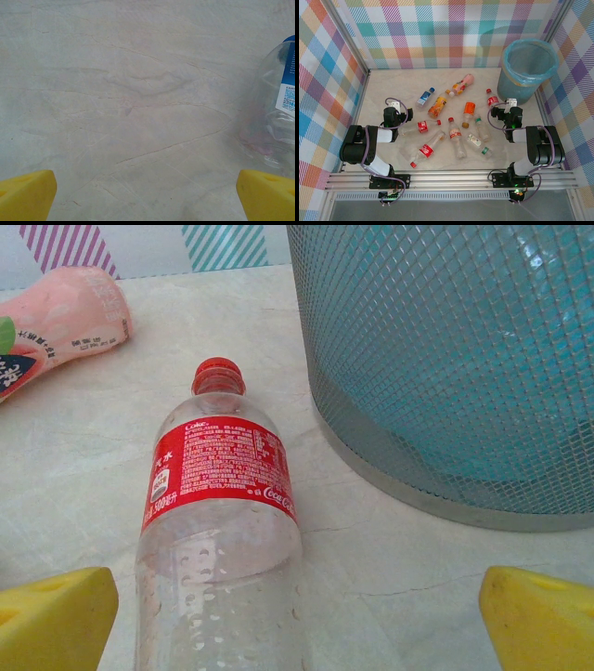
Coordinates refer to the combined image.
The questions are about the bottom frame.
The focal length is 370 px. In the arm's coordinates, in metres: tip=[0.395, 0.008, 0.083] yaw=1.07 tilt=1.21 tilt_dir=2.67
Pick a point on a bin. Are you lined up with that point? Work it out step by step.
Bin: pixel (445, 364)
Going straight down, the gripper lands at: (311, 656)
Offset right in the picture ~ 0.053 m
Offset up in the picture ~ 0.070 m
Picture right, in the arm's axes = (cos(yaw), sin(yaw)) = (cos(1.07), sin(1.07)) = (0.480, 0.877)
Picture up, in the arm's axes = (-sin(yaw), cos(yaw)) = (-0.877, 0.480)
Move = offset right * picture right + offset up * picture up = 0.053 * (0.480, 0.877) + 0.070 * (-0.877, 0.480) = (-0.036, 0.080) m
Target = tip + move = (0.395, 0.008) + (-0.036, 0.080) = (0.359, 0.088) m
Length of the move = sqrt((-0.036)**2 + 0.080**2) = 0.088 m
Lined up (within 0.02 m)? 0.088 >= 0.02, so no
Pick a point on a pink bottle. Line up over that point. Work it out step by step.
Pink bottle: pixel (56, 318)
Going straight down, the gripper lands at: (311, 656)
Offset right in the picture ~ -0.172 m
Offset up in the picture ~ 0.207 m
Picture right, in the arm's axes = (cos(yaw), sin(yaw)) = (cos(1.07), sin(1.07)) = (0.480, 0.877)
Picture up, in the arm's axes = (-sin(yaw), cos(yaw)) = (-0.877, 0.480)
Move = offset right * picture right + offset up * picture up = -0.172 * (0.480, 0.877) + 0.207 * (-0.877, 0.480) = (-0.264, -0.051) m
Target = tip + move = (0.395, 0.008) + (-0.264, -0.051) = (0.131, -0.043) m
Length of the move = sqrt((-0.264)**2 + (-0.051)**2) = 0.269 m
Already lined up (within 0.02 m)? 0.269 >= 0.02, so no
